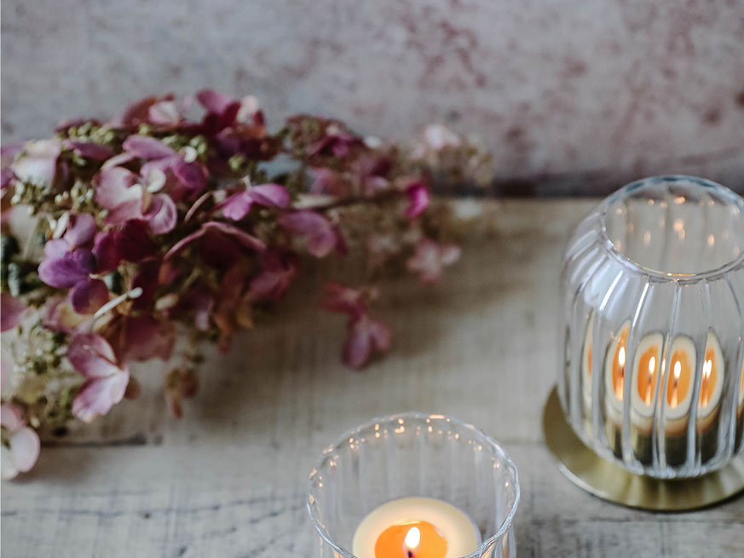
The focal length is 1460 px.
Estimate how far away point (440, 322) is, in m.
0.496
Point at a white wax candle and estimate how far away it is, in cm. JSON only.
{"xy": [417, 549], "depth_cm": 41.6}
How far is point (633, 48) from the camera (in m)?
0.490
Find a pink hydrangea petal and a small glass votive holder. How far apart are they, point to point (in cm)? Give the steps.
Pink hydrangea petal: at (100, 395), depth ≈ 43.4 cm
Small glass votive holder: at (672, 326), depth ≈ 40.7 cm
Difference in the image plane ≈ 16.7 cm
Depth difference = 43.4 − 40.7 = 2.7 cm
Total distance = √(difference in the image plane² + depth difference²) = √(16.7² + 2.7²) = 16.9 cm
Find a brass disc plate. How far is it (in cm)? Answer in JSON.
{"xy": [646, 486], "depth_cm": 44.7}
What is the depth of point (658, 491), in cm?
44.6
